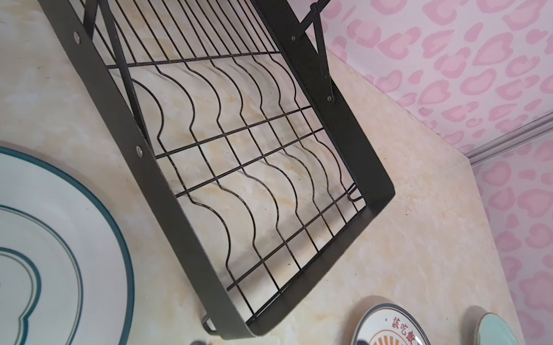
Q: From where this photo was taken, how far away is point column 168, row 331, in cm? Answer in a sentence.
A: The depth of point column 168, row 331 is 22.3 cm.
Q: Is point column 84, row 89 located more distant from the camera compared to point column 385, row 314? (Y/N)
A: N
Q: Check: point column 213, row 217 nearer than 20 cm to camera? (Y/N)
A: N
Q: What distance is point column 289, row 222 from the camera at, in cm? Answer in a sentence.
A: Point column 289, row 222 sits 33.4 cm from the camera.
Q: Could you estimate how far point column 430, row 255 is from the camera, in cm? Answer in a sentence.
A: The picture puts point column 430, row 255 at a depth of 50.4 cm.
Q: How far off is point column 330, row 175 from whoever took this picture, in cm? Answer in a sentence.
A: The camera's distance to point column 330, row 175 comes out to 40.4 cm.
